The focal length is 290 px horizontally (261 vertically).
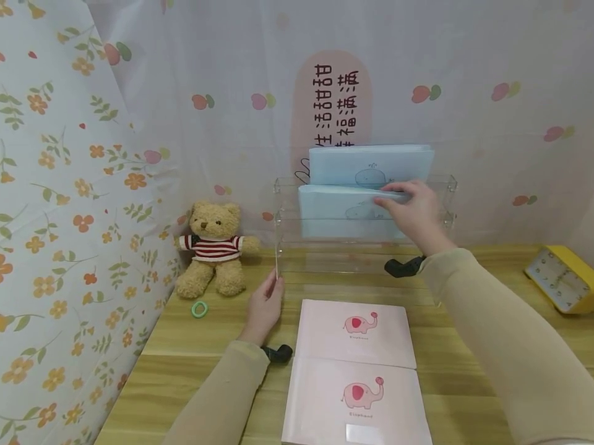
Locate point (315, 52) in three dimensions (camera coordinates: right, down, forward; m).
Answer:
(0.030, -0.320, 0.493)

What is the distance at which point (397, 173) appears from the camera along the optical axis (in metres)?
0.565

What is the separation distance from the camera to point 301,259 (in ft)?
2.573

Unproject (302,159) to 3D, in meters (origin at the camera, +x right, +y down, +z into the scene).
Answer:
(0.013, -0.153, 0.640)

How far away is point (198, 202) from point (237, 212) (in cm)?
10.1

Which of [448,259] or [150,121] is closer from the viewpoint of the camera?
[448,259]

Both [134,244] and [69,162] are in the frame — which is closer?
[69,162]

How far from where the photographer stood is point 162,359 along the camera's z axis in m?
0.582

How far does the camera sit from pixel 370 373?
1.723 feet

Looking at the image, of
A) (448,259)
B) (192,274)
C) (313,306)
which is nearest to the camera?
(448,259)

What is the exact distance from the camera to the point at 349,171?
0.573 metres

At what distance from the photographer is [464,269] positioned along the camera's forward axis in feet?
1.320

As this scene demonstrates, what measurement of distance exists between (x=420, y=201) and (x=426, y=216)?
0.104 ft

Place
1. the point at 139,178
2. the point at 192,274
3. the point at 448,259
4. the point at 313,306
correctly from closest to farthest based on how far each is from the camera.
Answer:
the point at 448,259, the point at 139,178, the point at 313,306, the point at 192,274

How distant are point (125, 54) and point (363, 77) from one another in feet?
1.279

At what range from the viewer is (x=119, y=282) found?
21.96 inches

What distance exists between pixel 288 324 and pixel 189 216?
1.266 ft

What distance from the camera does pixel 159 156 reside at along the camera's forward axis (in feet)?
1.876

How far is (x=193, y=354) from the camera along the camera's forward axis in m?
0.592

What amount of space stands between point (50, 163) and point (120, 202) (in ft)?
0.538

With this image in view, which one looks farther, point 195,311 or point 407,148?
point 195,311

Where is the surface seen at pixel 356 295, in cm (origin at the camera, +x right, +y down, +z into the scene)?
(13.9, 18.8, 68.0)

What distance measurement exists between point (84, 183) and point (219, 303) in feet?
1.308
